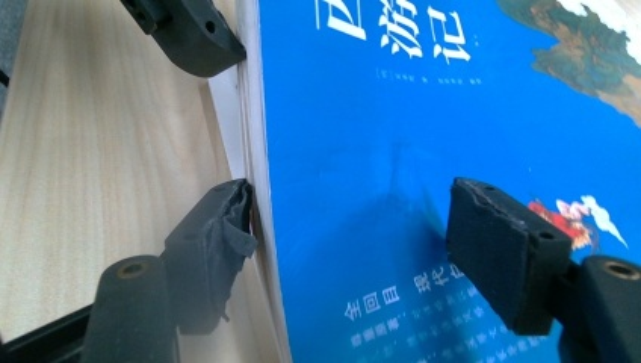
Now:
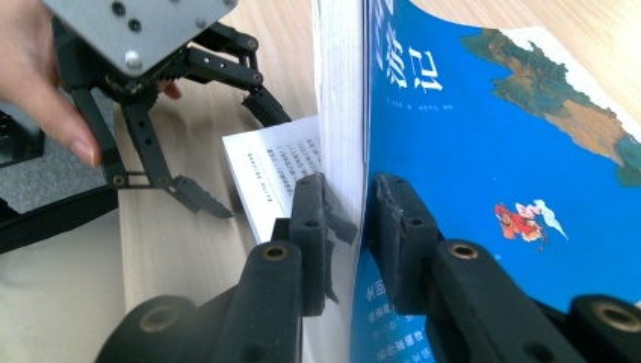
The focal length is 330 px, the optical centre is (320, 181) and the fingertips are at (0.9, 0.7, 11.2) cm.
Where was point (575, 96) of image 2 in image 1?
[637, 70]
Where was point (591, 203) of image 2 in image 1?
out of view
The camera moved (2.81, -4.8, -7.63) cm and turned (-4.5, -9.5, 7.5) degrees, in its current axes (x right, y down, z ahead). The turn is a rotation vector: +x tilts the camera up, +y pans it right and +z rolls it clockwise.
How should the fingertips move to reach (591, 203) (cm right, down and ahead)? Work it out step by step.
In image 1: out of view, so can't triangulate
Estimated depth ≈ 21.4 cm
Right of the camera ≈ 17.8 cm
Down from the camera ≈ 1.5 cm
From the fingertips = (right, down, depth) − fingertips = (17.8, 1.5, 21.4) − (0.9, 0.7, 11.2) = (16.9, 0.8, 10.2) cm
Between the fingers? no
